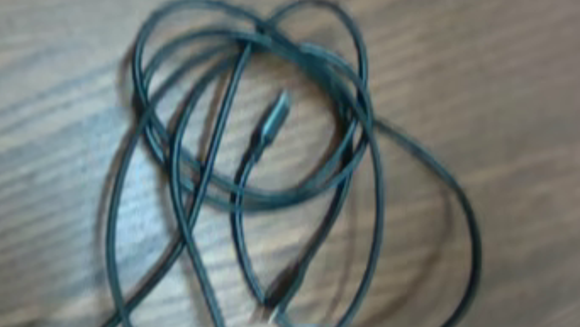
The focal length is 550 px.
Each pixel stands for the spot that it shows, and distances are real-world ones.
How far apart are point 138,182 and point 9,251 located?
0.224ft

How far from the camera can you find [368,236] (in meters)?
0.309

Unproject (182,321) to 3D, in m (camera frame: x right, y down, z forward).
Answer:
(-0.052, 0.077, 0.262)

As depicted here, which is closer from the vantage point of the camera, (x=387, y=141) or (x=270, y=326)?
(x=270, y=326)

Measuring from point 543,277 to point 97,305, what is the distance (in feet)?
0.842

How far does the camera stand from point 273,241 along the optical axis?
0.940 ft

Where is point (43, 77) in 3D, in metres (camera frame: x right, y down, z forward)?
(-0.119, -0.042, 0.252)

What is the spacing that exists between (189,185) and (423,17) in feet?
0.576

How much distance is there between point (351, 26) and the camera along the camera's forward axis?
315 millimetres

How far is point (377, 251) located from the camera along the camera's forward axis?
29.8cm

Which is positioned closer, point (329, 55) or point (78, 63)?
point (78, 63)

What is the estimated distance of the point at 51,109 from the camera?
25.1cm

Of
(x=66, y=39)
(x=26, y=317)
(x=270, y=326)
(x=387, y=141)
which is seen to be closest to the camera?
(x=26, y=317)

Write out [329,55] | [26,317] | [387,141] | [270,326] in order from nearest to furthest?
[26,317]
[270,326]
[329,55]
[387,141]

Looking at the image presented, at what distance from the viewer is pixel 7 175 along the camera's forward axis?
0.784 feet

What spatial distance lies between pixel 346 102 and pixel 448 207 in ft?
0.283

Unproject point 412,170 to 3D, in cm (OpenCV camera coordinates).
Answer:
(6.7, 0.4, 32.6)

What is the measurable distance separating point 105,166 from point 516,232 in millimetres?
239

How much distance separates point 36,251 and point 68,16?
4.61 inches

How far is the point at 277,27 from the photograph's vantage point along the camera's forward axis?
29.9 centimetres

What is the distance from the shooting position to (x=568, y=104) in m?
0.377

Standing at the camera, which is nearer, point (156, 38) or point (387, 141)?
point (156, 38)

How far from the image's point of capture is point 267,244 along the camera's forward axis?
285 mm
